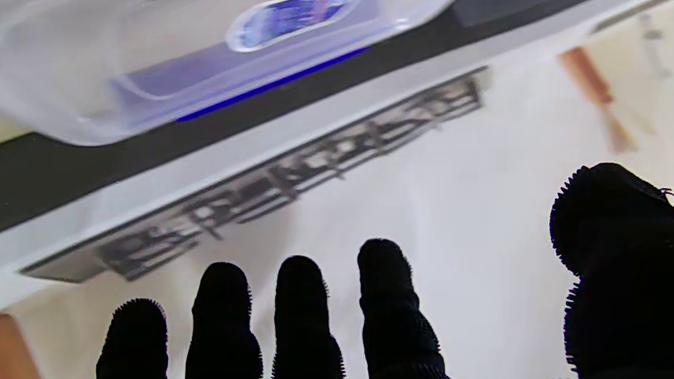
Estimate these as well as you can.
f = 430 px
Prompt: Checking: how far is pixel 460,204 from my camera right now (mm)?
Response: around 435 mm

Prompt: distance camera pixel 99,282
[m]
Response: around 0.332 m

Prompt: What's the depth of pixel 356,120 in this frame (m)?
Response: around 0.420 m

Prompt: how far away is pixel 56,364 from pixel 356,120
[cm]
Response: around 31.6 cm

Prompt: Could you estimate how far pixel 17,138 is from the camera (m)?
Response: around 0.330 m

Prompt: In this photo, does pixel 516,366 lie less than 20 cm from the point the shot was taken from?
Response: no

